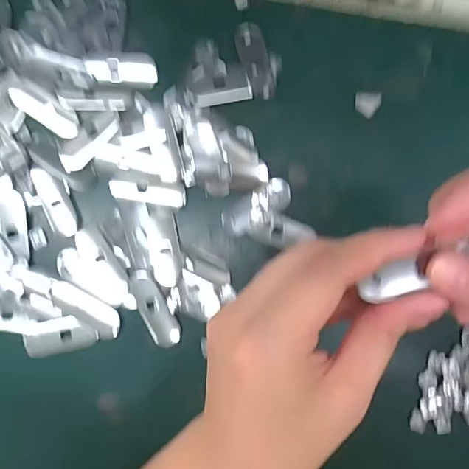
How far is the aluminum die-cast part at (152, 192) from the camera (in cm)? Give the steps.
Opposite edges: (109, 188), (186, 199)
Actual span ≈ 5.3 cm
Span in the image = √((186 − 109)² + (199 − 188)²) = 78 px
Focal length ≈ 440 px
Distance = focal length × actual span / span in the image = 440 × 5.3 / 78 = 29.9 cm
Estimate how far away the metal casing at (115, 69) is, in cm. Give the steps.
Opposite edges: (86, 70), (157, 70)
Actual span ≈ 4.9 cm
Span in the image = 157 − 86 = 71 px
Distance = focal length × actual span / span in the image = 440 × 4.9 / 71 = 30.4 cm
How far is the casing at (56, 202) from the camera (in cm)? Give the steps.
Opposite edges: (39, 168), (69, 237)
Actual span ≈ 5.2 cm
Span in the image = √((69 − 39)² + (237 − 168)²) = 75 px
Distance = focal length × actual span / span in the image = 440 × 5.2 / 75 = 30.5 cm
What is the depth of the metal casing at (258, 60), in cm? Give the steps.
Opposite edges: (244, 22), (272, 96)
Actual span ≈ 5.4 cm
Span in the image = √((272 − 244)² + (96 − 22)²) = 79 px
Distance = focal length × actual span / span in the image = 440 × 5.4 / 79 = 30.1 cm
